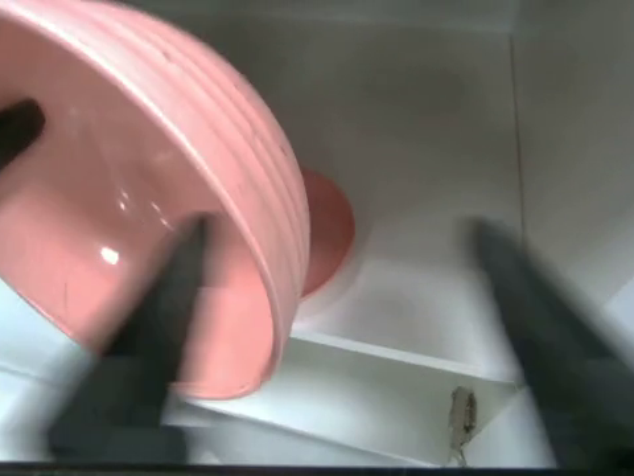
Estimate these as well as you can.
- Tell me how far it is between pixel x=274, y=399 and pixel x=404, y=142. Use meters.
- ~0.382 m
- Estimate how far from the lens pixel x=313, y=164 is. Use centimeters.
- ~47.4 cm
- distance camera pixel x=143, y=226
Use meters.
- ~0.181 m
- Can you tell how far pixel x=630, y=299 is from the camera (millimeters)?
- ~185 mm
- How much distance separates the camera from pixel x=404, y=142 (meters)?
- ~0.491 m
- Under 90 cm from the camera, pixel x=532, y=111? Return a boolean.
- True
